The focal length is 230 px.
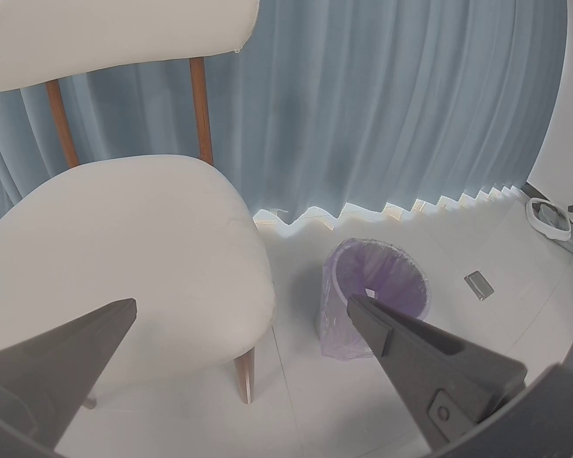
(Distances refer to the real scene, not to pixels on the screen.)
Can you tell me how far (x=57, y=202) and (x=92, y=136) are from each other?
331mm

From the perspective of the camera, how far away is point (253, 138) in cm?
63.6

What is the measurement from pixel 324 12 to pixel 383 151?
1.839 ft

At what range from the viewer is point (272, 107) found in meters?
0.641

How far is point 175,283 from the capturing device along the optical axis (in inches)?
7.88

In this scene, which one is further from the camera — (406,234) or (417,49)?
(406,234)

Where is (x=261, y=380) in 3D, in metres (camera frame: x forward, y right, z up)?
(0.520, -0.046, -0.377)

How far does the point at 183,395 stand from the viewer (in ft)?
1.472

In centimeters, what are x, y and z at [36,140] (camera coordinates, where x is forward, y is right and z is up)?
(34.0, -65.9, 21.0)

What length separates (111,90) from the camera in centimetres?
38.4

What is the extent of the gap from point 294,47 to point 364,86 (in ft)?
0.839

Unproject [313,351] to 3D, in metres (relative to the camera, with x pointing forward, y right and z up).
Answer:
(0.595, 0.080, -0.329)

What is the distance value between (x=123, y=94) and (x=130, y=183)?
0.339 m

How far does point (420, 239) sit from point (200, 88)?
102.2 centimetres

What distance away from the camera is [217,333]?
0.180 m

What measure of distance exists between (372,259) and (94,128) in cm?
80.8

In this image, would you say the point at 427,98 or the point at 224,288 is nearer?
the point at 224,288

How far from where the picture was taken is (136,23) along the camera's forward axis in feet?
0.662

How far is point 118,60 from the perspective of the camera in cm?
24.4

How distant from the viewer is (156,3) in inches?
7.34

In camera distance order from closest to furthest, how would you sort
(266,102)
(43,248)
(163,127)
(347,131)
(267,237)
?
1. (43,248)
2. (163,127)
3. (266,102)
4. (347,131)
5. (267,237)

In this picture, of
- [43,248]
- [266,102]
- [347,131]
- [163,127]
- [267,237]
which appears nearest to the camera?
[43,248]

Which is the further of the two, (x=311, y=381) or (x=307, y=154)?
(x=307, y=154)
